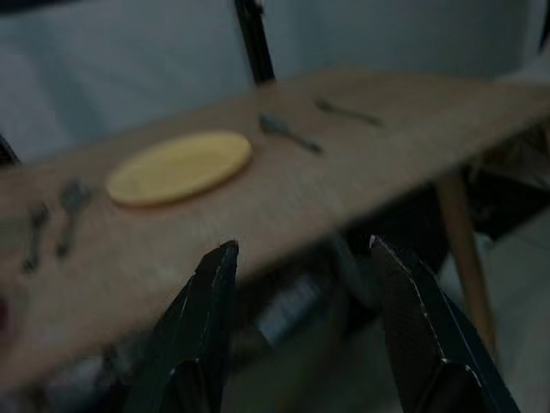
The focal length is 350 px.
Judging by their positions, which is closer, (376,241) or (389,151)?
(376,241)

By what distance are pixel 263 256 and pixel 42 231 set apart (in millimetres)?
325

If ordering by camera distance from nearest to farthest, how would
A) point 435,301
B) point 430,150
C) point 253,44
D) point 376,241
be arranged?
point 435,301 → point 376,241 → point 430,150 → point 253,44

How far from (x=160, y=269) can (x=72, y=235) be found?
172mm

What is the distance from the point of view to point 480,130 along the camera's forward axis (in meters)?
0.44

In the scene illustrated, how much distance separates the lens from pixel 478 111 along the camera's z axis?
49.2cm

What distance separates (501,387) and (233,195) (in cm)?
38.5

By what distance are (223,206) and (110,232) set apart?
0.14 metres

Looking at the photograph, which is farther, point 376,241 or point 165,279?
point 165,279

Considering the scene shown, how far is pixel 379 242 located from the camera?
10.8 cm

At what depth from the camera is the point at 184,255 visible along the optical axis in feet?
1.14

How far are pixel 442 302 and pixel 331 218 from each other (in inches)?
10.53

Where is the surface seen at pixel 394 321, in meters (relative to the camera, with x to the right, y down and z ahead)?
(0.031, 0.030, 0.092)

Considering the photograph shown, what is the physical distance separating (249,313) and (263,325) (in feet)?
0.11

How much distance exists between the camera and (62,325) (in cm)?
30.0

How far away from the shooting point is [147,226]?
1.347 ft

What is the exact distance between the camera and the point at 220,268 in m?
0.09

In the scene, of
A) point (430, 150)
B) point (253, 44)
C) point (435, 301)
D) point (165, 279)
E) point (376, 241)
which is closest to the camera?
point (435, 301)

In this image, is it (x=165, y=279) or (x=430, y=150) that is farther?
(x=430, y=150)

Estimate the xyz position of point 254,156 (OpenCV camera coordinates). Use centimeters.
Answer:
(-3.4, -7.3, 52.0)

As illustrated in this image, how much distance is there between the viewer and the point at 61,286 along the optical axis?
13.69 inches

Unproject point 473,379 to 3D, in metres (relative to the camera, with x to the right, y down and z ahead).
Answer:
(0.036, 0.032, 0.063)

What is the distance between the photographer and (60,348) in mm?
282
